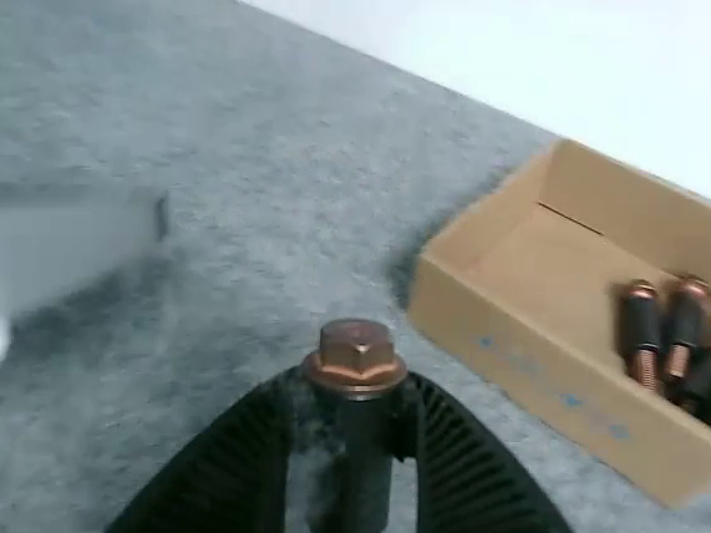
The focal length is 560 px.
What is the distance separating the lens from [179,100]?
43.7 cm

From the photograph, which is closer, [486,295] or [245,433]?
[245,433]

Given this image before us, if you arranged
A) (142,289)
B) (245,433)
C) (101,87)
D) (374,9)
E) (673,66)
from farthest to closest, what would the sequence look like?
1. (374,9)
2. (101,87)
3. (673,66)
4. (142,289)
5. (245,433)

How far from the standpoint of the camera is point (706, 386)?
0.870ft

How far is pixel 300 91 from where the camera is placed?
0.46 m

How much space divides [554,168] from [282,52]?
277 millimetres

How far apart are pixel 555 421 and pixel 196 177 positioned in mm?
262

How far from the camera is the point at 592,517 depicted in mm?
233

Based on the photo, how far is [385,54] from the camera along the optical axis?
20.29 inches

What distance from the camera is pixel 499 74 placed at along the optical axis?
461mm

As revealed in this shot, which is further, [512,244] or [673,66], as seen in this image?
[673,66]

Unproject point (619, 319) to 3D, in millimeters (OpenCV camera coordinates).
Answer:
(149, 30, 311)

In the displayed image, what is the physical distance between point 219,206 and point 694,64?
13.08 inches

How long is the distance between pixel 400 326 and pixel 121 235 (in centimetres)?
17.5

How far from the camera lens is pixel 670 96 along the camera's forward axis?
395 millimetres

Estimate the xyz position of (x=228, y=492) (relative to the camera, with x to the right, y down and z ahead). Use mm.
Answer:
(-20, 35, 88)

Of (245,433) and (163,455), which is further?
(163,455)

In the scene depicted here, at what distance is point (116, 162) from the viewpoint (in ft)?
1.23

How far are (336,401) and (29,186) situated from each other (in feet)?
1.05

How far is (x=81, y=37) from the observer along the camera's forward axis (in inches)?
19.50

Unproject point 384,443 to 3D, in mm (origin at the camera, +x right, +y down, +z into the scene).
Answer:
(6, 37, 115)

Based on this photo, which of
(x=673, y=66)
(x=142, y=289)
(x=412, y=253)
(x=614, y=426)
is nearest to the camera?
(x=614, y=426)

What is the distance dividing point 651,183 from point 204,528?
1.057 ft
